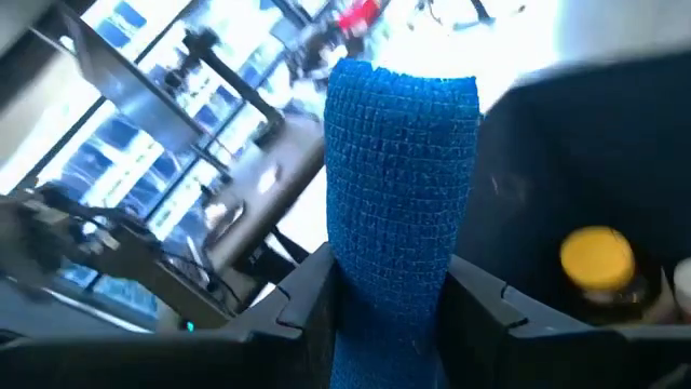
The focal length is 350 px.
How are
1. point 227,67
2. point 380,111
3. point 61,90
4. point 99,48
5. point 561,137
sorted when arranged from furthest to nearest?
point 61,90
point 227,67
point 99,48
point 561,137
point 380,111

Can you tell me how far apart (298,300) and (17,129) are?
3.879 meters

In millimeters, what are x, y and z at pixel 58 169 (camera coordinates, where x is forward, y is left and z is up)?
(2934, 2478, 220)

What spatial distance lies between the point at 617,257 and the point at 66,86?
12.293 feet

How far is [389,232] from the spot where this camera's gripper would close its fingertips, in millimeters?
36

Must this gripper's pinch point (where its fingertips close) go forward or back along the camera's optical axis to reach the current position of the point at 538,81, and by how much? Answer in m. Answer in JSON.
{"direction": "forward", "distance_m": 0.153}

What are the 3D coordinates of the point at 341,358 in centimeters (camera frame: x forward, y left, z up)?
(9.3, 0.3, -4.3)

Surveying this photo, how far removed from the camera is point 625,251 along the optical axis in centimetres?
26.0

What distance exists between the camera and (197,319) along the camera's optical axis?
1.666 ft

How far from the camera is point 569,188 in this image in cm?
31.9

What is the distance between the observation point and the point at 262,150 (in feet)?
3.748

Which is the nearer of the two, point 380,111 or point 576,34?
point 380,111

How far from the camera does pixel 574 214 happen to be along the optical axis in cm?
33.0

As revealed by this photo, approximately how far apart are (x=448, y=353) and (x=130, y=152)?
3578mm

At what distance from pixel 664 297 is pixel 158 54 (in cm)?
364.0

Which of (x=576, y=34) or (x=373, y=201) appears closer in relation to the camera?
(x=373, y=201)

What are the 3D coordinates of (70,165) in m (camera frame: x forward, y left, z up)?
(2.957, 2.396, 0.249)

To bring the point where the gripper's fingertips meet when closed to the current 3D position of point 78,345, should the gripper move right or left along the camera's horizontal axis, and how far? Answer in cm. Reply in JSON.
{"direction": "left", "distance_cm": 3.8}

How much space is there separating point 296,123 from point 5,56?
3.086 m

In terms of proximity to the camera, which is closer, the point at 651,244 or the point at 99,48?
the point at 651,244

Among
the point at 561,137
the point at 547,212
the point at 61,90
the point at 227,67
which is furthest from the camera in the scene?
the point at 61,90

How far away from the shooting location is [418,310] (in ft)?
0.268

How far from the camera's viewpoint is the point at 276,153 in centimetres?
102.6

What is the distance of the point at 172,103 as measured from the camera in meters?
0.714

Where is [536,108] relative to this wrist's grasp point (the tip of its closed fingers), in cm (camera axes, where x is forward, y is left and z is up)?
(17.0, -13.7, 8.8)

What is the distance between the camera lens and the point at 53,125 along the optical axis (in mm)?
2881

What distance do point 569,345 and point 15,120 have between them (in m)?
3.925
